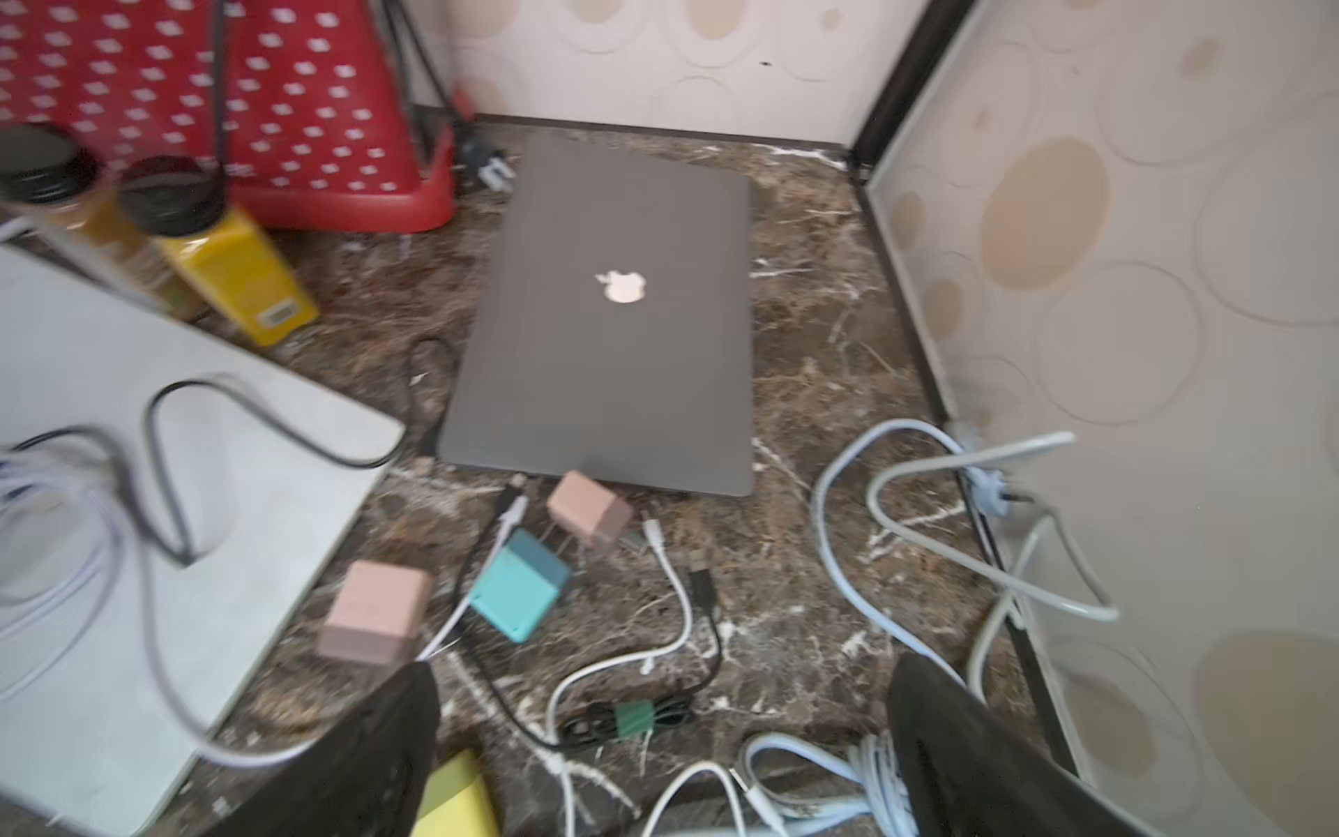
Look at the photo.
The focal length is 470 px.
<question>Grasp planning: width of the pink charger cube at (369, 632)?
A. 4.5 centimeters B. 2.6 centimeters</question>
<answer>A</answer>
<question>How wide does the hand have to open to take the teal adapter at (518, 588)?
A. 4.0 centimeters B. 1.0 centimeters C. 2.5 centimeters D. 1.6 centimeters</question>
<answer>A</answer>
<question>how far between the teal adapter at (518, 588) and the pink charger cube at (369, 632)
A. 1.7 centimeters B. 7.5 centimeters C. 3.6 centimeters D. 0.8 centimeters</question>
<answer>B</answer>
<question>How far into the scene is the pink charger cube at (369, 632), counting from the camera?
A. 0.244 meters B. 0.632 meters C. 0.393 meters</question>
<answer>A</answer>
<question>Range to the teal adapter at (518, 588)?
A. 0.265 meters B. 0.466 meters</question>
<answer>A</answer>
